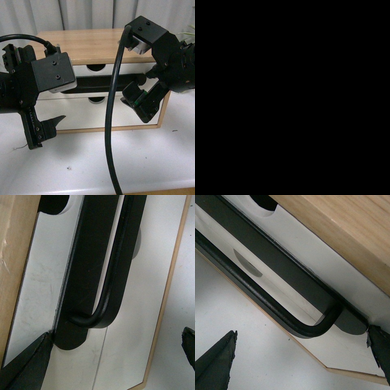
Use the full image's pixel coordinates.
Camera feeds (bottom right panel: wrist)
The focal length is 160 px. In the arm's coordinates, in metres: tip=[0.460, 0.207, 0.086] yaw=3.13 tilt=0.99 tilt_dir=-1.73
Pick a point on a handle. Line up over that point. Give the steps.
Handle: at (273, 304)
Where the gripper would land: (294, 330)
Gap right in the image ≈ -0.015 m
Gap up in the image ≈ 0.012 m
Image right, in the arm's axes = (cos(yaw), sin(yaw)) = (cos(3.13), sin(3.13)) = (-1.000, 0.012)
Image up, in the arm's axes = (-sin(yaw), cos(yaw)) = (-0.012, -1.000)
Move = gap right · image right + gap up · image up = -0.015 · (-1.000, 0.012) + 0.012 · (-0.012, -1.000) = (0.015, -0.012) m
Target = tip + move = (0.460, 0.207) + (0.015, -0.012) = (0.475, 0.195) m
Distance to move = √(0.015² + (-0.012)²) = 0.019 m
Lined up to begin with (within 0.02 m)? 0.019 < 0.02, so yes
